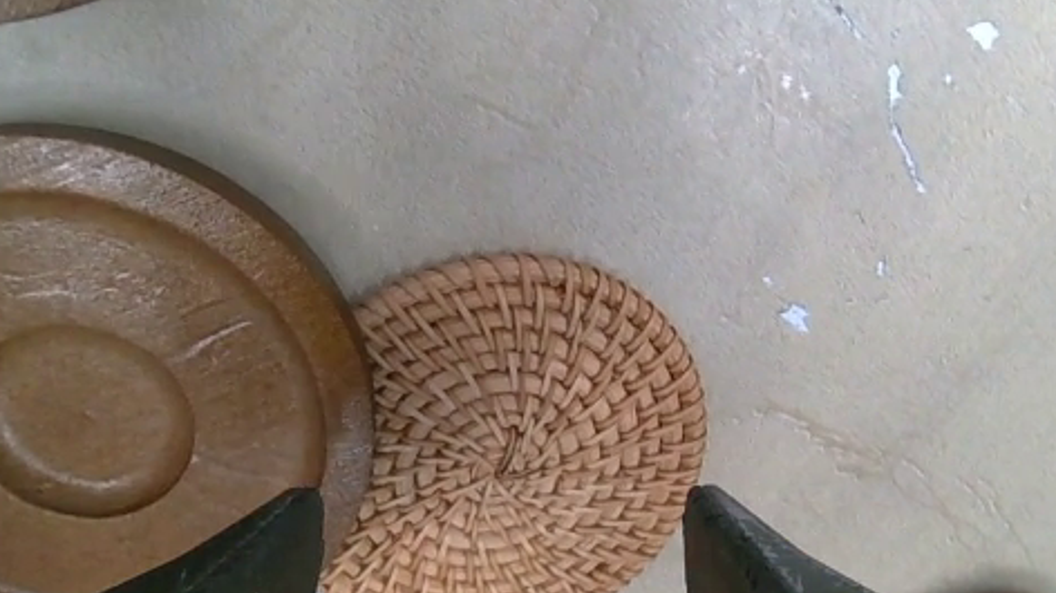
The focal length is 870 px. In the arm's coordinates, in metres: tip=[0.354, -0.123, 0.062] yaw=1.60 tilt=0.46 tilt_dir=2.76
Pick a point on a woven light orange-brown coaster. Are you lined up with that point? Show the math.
Woven light orange-brown coaster: at (535, 388)
Spot straight below the gripper: (469, 396)
Error right in the image ≈ 0.015 m
Error up in the image ≈ 0.001 m
Image right, in the arm's axes = (cos(yaw), sin(yaw)) = (cos(1.60), sin(1.60)) = (-0.029, 1.000)
Image up, in the arm's axes = (-sin(yaw), cos(yaw)) = (-1.000, -0.029)
Move = error right * image right + error up * image up = 0.015 * (-0.029, 1.000) + 0.001 * (-1.000, -0.029) = (-0.001, 0.015) m
Target = tip + move = (0.354, -0.123) + (-0.001, 0.015) = (0.353, -0.108) m
Length of the move = sqrt((-0.001)^2 + 0.015^2) = 0.015 m
Lined up (within 0.02 m)? 0.015 < 0.02, so yes
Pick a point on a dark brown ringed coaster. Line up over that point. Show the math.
Dark brown ringed coaster: at (88, 354)
Spot straight below the gripper: (469, 396)
Error right in the image ≈ -0.073 m
Error up in the image ≈ 0.017 m
Image right, in the arm's axes = (cos(yaw), sin(yaw)) = (cos(1.60), sin(1.60)) = (-0.029, 1.000)
Image up, in the arm's axes = (-sin(yaw), cos(yaw)) = (-1.000, -0.029)
Move = error right * image right + error up * image up = -0.073 * (-0.029, 1.000) + 0.017 * (-1.000, -0.029) = (-0.015, -0.073) m
Target = tip + move = (0.354, -0.123) + (-0.015, -0.073) = (0.339, -0.196) m
Length of the move = sqrt((-0.015)^2 + (-0.073)^2) = 0.075 m
Lined up already (within 0.02 m)? 0.075 >= 0.02, so no
